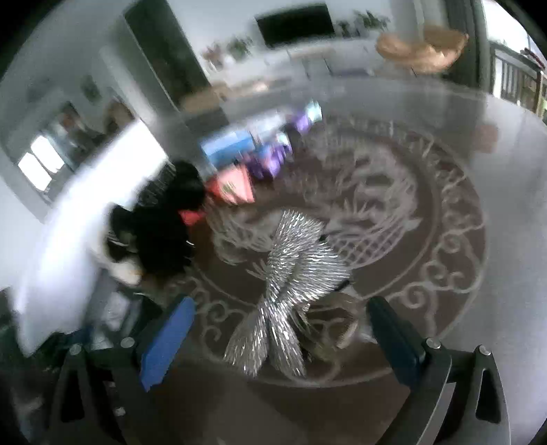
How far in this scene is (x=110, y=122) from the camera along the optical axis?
2.733 m

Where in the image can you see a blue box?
(226, 150)

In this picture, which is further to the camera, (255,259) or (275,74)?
(275,74)

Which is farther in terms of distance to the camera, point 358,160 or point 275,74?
point 275,74

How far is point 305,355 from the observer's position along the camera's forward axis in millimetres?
118

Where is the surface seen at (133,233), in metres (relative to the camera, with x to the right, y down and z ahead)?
(-0.134, 0.009, 0.174)

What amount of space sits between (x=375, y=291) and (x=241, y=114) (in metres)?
0.414

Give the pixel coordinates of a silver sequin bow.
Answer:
[292,272]

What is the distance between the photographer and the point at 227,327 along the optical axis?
0.147 metres

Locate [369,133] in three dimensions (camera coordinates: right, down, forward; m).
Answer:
(0.120, -0.114, 0.238)

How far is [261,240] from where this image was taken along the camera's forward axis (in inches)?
7.40

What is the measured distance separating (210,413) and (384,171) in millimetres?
263

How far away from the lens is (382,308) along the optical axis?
8.9 centimetres

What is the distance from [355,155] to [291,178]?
0.077 metres

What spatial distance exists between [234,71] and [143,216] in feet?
9.431

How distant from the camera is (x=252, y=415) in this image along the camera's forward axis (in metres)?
0.099

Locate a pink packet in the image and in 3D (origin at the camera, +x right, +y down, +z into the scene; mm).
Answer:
(233, 185), at (-41, -38, 217)

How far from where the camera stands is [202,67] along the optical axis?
91.09 inches

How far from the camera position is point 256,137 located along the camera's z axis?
0.858ft

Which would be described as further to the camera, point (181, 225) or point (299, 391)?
point (181, 225)
